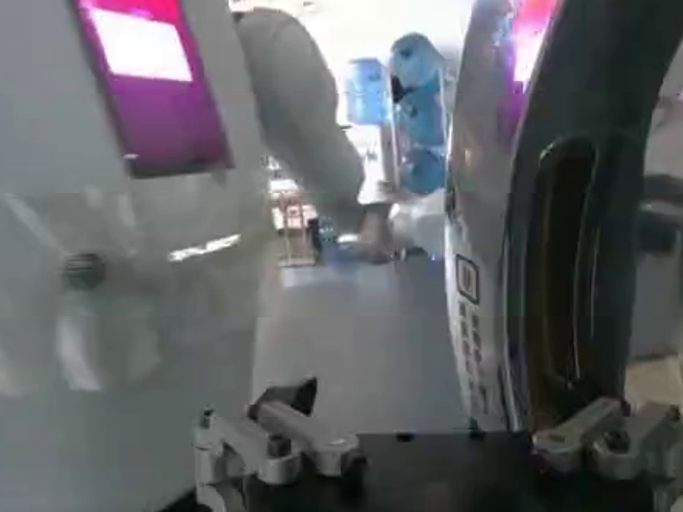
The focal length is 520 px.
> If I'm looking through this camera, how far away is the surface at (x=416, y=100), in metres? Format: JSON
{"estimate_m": 3.5}
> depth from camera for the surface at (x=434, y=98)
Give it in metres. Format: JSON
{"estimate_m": 3.5}
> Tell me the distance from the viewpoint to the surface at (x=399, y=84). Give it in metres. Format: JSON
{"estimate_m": 3.6}
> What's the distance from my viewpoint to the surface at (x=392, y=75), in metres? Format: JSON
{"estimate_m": 3.5}
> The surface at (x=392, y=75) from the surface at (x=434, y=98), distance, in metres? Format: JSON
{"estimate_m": 0.3}
